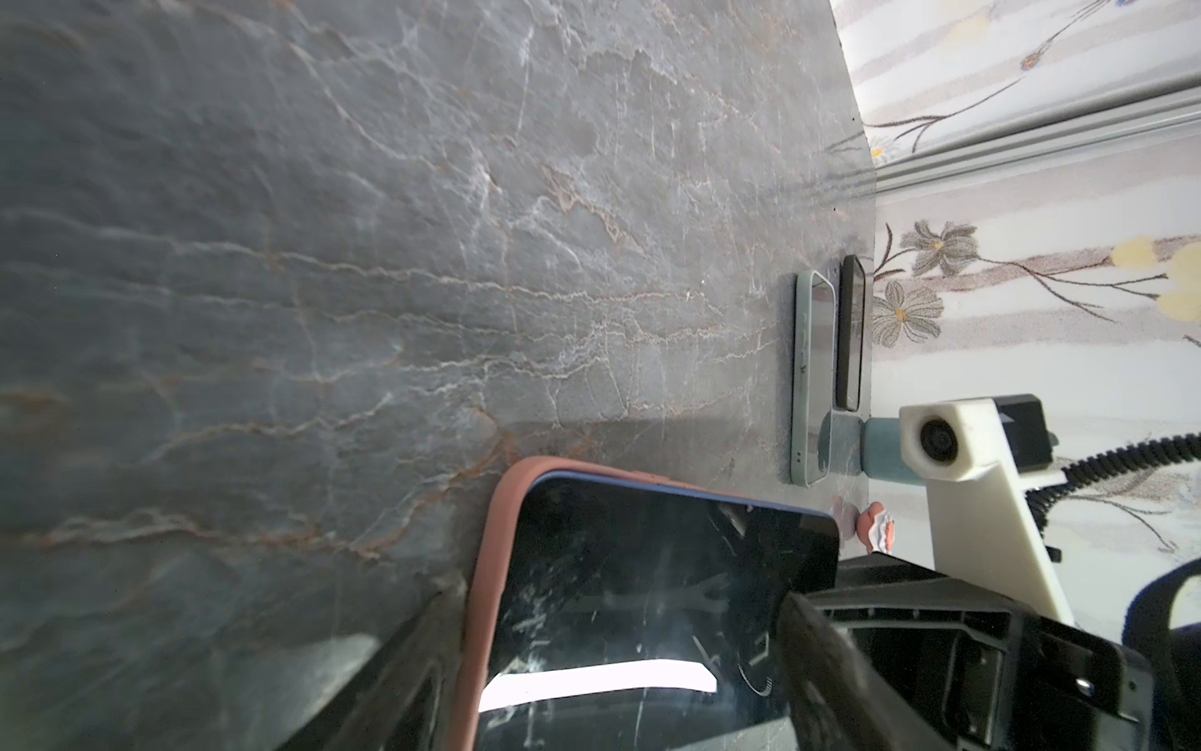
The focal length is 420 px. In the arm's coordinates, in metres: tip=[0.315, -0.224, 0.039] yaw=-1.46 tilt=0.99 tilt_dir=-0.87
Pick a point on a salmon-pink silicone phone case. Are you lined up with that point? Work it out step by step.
Salmon-pink silicone phone case: pixel (480, 586)
Spot straight below the gripper: (556, 589)
Offset right in the image ≈ -0.016 m
Offset up in the image ≈ 0.004 m
Image right, in the arm's axes = (cos(yaw), sin(yaw)) = (cos(-1.46), sin(-1.46)) = (0.111, -0.994)
Image up, in the arm's axes = (-sin(yaw), cos(yaw)) = (0.994, 0.111)
Move = offset right * image right + offset up * image up = -0.016 * (0.111, -0.994) + 0.004 * (0.994, 0.111) = (0.002, 0.016) m
New position = tip + move = (0.315, -0.224) + (0.002, 0.016) = (0.317, -0.208) m
Distance to move = sqrt(0.002^2 + 0.016^2) = 0.016 m
Lined up (within 0.02 m)? 0.016 < 0.02, so yes
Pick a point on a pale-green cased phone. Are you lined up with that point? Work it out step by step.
Pale-green cased phone: pixel (812, 377)
Spot straight below the gripper: (556, 589)
Offset right in the image ≈ 0.255 m
Offset up in the image ≈ 0.049 m
Image right, in the arm's axes = (cos(yaw), sin(yaw)) = (cos(-1.46), sin(-1.46)) = (0.111, -0.994)
Image up, in the arm's axes = (-sin(yaw), cos(yaw)) = (0.994, 0.111)
Move = offset right * image right + offset up * image up = 0.255 * (0.111, -0.994) + 0.049 * (0.994, 0.111) = (0.077, -0.248) m
New position = tip + move = (0.315, -0.224) + (0.077, -0.248) = (0.392, -0.472) m
Distance to move = sqrt(0.077^2 + (-0.248)^2) = 0.260 m
Lined up (within 0.02 m)? 0.260 >= 0.02, so no
